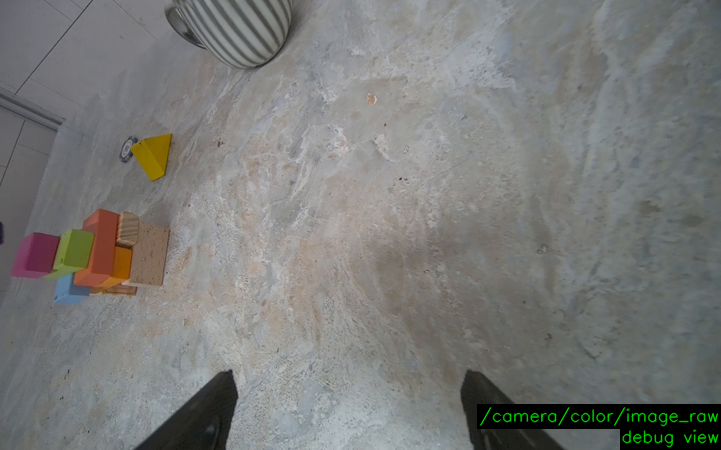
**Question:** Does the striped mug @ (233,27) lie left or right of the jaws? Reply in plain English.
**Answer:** I'd say left.

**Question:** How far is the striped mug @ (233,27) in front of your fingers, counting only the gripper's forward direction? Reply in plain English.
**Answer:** About 21 cm, forward only.

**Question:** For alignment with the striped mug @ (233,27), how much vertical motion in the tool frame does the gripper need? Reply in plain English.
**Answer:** 14 cm up in the wrist view.

